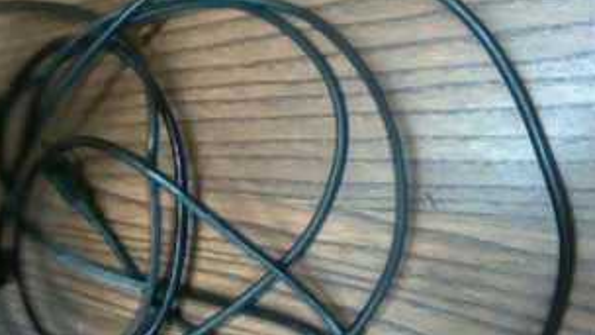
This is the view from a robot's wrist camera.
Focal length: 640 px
Say which is nearer to the lens: the spot at (253, 261) or the spot at (47, 40).

That would be the spot at (253, 261).

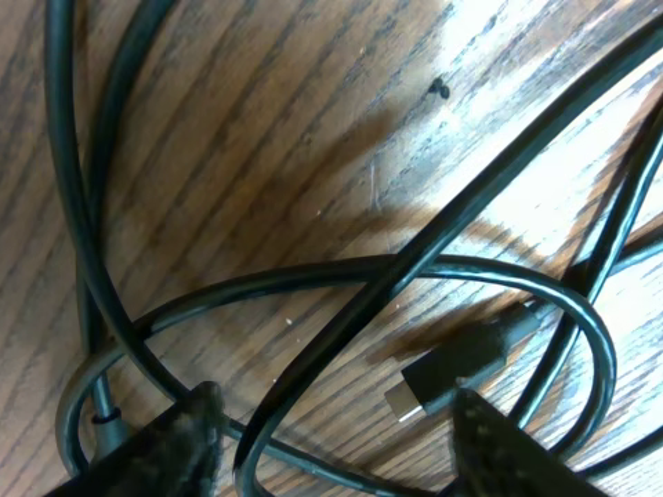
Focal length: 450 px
Say which is nearer to the lens: the spot at (170, 40) or the spot at (662, 289).

That would be the spot at (170, 40).

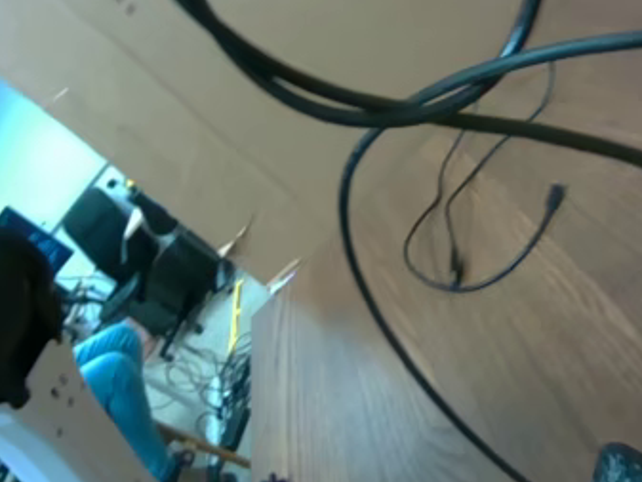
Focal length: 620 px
Say which is nearer to the lens: the spot at (141, 124) or the spot at (98, 258).

That would be the spot at (141, 124).

